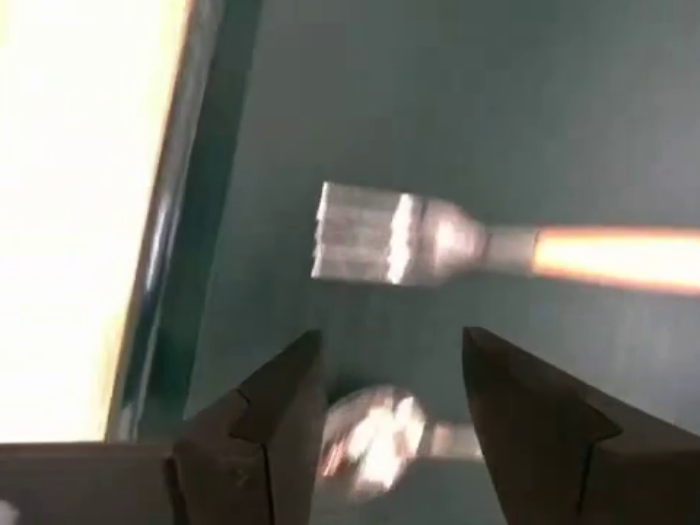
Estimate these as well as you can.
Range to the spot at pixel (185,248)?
about 164 millimeters

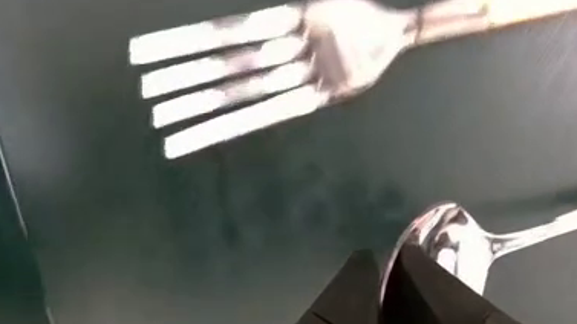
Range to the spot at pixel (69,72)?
about 117 millimeters

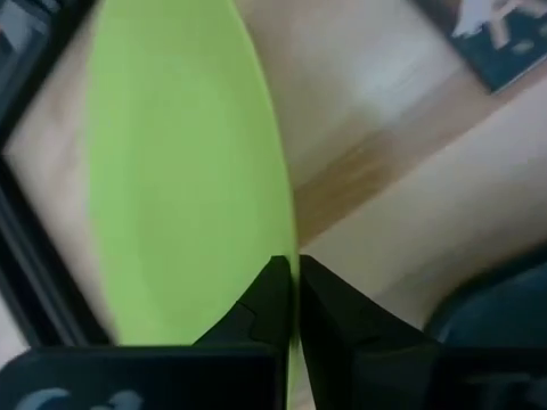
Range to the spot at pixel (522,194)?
about 173 millimeters

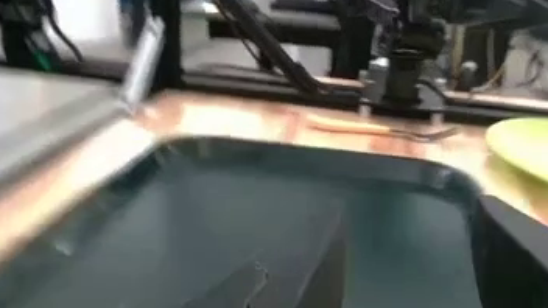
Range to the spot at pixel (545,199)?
about 499 millimeters

